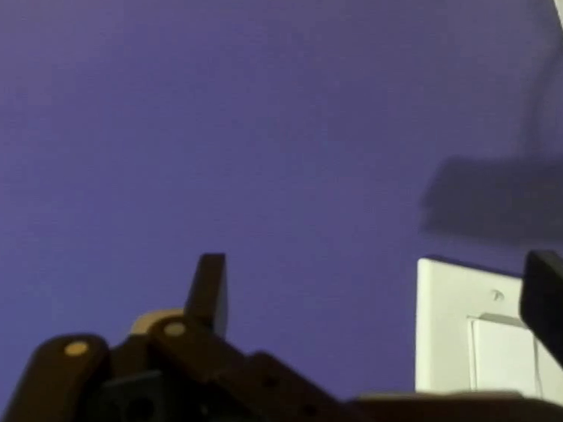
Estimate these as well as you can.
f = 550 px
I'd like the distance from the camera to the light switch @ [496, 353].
265 mm from the camera.
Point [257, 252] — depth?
281 mm, roughly.
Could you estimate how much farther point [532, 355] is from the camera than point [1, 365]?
The gap is 35 mm.
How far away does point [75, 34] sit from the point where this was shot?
Maybe 358 mm.
